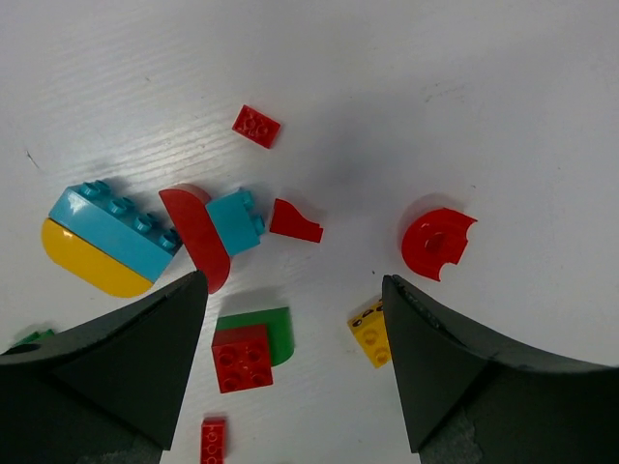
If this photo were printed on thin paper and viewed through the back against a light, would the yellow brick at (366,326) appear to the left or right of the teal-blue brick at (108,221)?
left
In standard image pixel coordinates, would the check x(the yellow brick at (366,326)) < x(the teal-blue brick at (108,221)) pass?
no
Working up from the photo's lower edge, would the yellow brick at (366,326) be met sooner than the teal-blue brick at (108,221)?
yes
